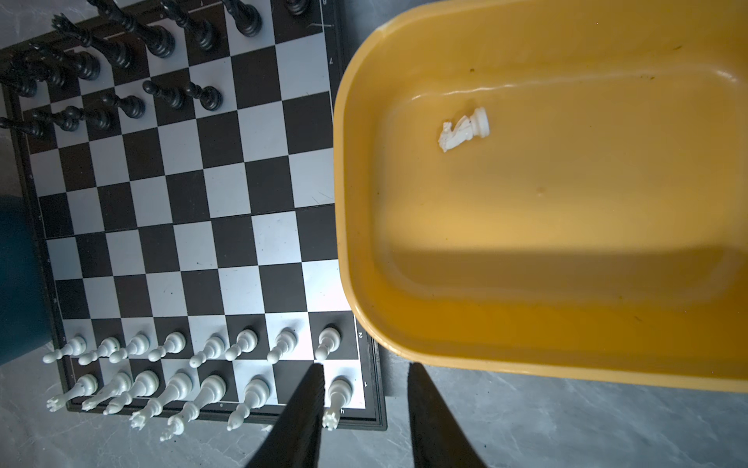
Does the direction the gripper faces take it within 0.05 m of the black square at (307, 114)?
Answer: No
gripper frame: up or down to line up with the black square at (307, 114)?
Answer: Up
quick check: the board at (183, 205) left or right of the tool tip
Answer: Left
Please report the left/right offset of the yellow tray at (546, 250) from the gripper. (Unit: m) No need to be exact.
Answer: Right: 0.12 m
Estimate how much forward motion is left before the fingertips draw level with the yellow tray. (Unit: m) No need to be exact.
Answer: 0.09 m
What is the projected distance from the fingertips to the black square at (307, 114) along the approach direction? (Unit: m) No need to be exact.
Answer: 0.13 m
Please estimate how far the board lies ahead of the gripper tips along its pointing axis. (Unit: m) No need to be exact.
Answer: 0.13 m
